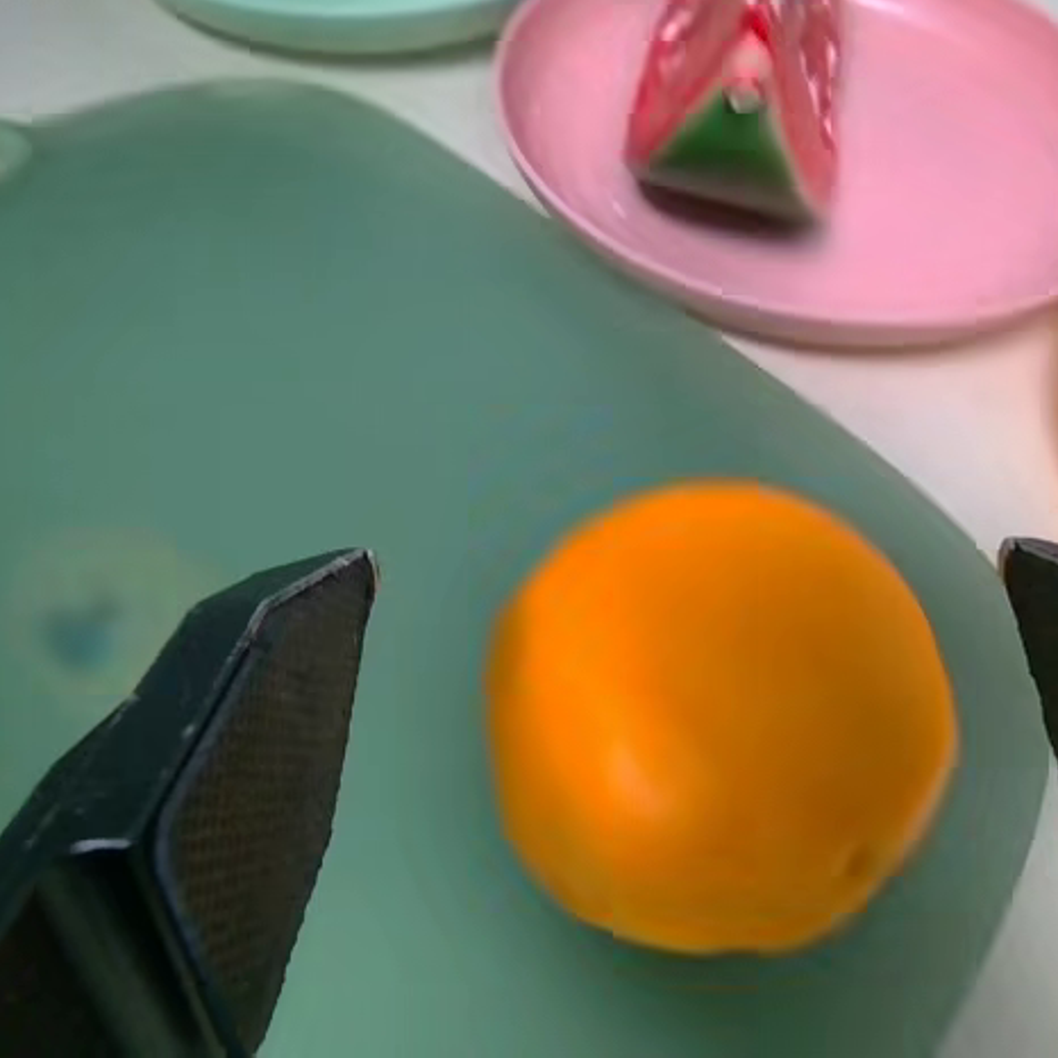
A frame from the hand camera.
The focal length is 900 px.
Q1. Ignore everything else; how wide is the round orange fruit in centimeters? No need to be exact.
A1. 7

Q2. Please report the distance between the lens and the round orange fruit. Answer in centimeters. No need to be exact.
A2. 12

